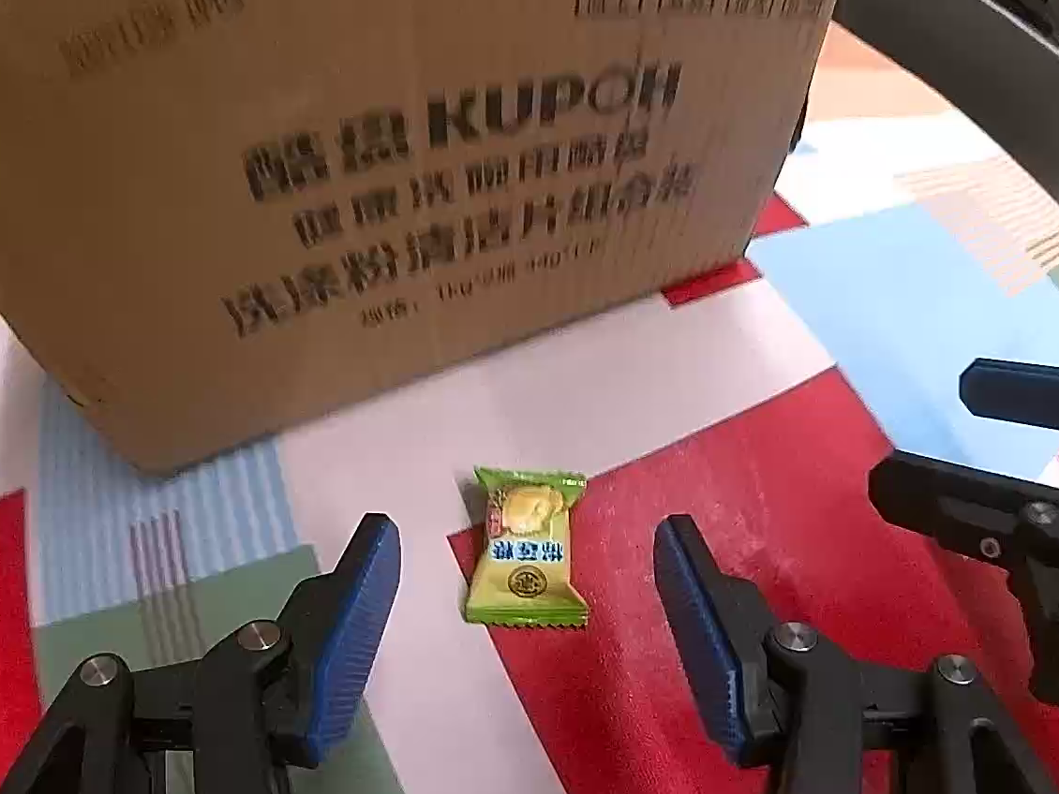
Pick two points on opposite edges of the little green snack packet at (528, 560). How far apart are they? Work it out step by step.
Actual size ≈ 4.2 cm
Edges: (525, 627), (533, 472)
Apparent size = √((533 - 525)² + (627 - 472)²) = 155 px
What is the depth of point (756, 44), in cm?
12.5
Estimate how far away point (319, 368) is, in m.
0.15
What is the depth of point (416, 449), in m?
0.17
